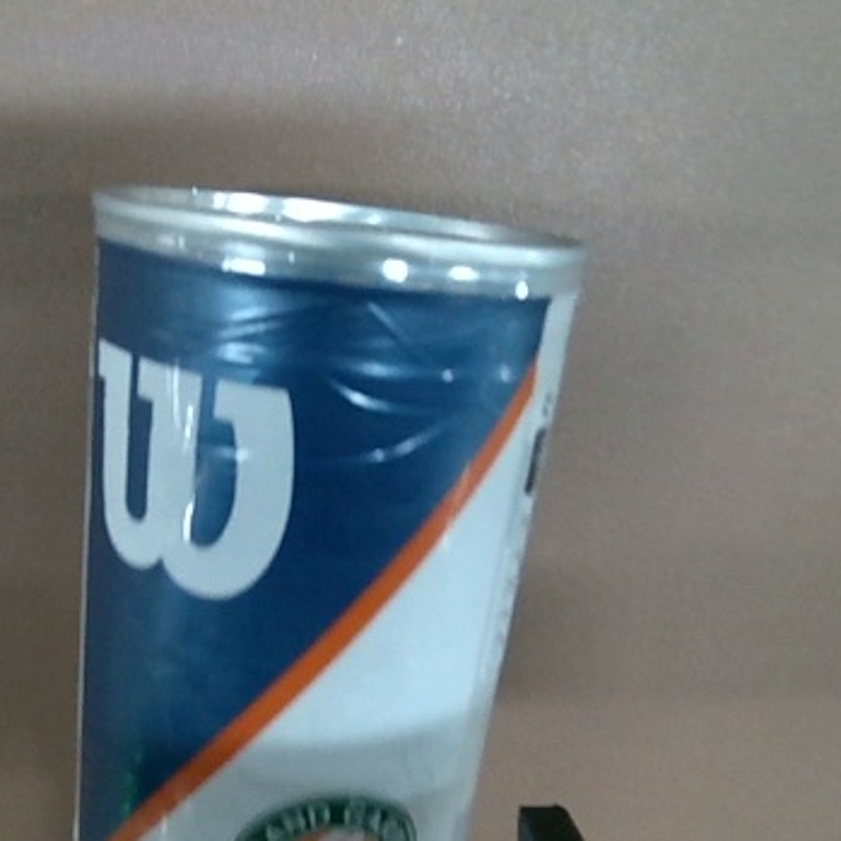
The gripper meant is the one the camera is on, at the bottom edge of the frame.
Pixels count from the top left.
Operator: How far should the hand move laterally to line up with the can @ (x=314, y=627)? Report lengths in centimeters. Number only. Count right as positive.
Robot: 1.2
